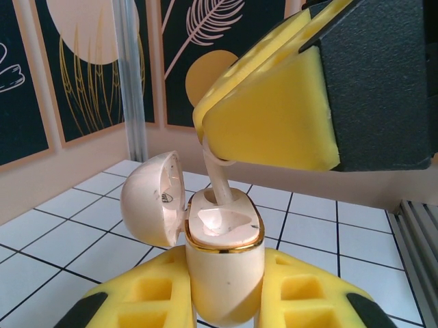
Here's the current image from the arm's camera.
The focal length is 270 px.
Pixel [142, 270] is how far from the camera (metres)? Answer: Around 0.072m.
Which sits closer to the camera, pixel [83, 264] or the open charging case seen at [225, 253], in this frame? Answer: The open charging case seen at [225, 253].
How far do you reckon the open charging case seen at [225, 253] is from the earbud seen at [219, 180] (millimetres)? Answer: Around 31mm.
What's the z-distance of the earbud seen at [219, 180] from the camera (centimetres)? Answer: Around 9.0cm.
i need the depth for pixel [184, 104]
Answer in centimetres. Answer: Around 75.2cm.
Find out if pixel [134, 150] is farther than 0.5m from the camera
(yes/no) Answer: Yes.
